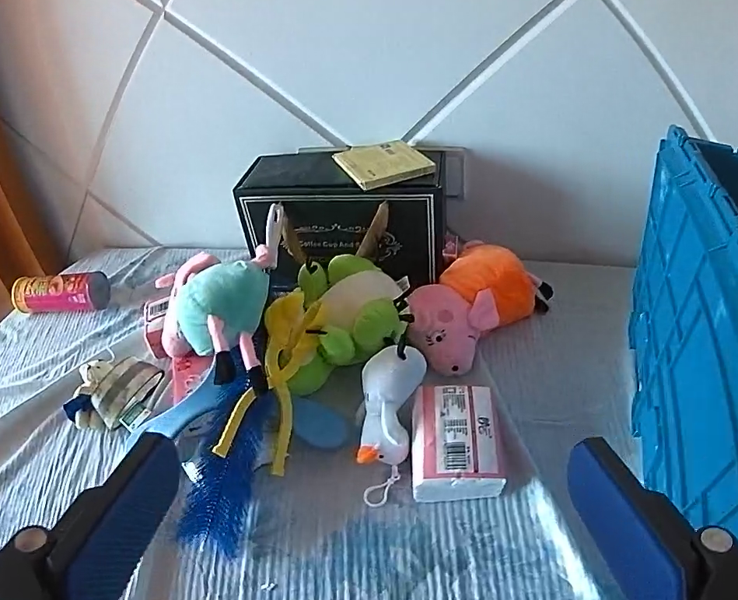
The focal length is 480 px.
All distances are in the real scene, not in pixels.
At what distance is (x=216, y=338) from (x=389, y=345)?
18.7 centimetres

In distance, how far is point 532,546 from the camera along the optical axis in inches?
15.94

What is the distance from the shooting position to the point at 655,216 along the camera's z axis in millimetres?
424

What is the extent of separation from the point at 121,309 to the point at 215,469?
1.378 feet

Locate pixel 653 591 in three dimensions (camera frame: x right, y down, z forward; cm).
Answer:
(5.3, 5.4, 6.5)

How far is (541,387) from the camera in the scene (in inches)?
21.61

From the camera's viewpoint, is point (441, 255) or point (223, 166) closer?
point (441, 255)

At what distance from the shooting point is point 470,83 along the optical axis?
59.0cm

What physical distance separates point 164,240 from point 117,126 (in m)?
0.25

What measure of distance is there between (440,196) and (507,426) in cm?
28.6

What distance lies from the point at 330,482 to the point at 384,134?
475 mm

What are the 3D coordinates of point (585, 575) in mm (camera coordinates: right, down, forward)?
(201, 255, 358)

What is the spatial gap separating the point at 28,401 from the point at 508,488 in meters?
0.66

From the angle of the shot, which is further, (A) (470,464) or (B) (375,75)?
(B) (375,75)

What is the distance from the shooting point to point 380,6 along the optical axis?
54.0cm

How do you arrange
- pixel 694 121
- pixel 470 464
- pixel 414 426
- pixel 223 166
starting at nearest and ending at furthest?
pixel 470 464 → pixel 414 426 → pixel 694 121 → pixel 223 166

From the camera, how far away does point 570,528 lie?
0.40 meters

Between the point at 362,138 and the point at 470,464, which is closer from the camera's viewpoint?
the point at 470,464

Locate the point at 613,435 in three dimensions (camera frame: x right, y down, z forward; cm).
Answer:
(27.9, 15.4, 48.0)

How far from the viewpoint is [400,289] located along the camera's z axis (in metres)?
0.58

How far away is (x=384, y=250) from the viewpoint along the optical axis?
2.096ft

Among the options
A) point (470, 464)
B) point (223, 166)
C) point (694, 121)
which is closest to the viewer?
point (470, 464)

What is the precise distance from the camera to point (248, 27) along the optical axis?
58.5cm
